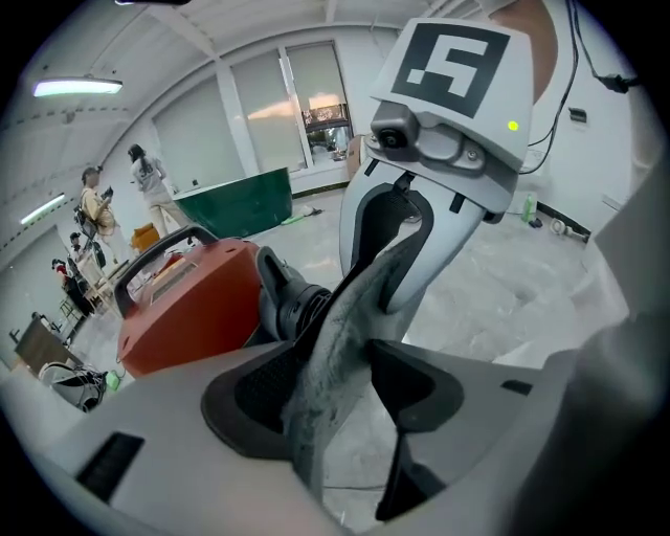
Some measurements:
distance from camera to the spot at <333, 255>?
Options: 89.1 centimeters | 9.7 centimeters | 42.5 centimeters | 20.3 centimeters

89.1 centimeters

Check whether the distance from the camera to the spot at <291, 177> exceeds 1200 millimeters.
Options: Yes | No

Yes

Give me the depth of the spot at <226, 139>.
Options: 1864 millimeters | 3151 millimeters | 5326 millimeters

1864 millimeters

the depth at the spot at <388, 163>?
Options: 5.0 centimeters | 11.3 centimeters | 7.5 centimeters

11.3 centimeters

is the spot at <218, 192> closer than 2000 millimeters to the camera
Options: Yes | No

Yes

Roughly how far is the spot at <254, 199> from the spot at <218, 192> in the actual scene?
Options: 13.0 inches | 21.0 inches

13.0 inches

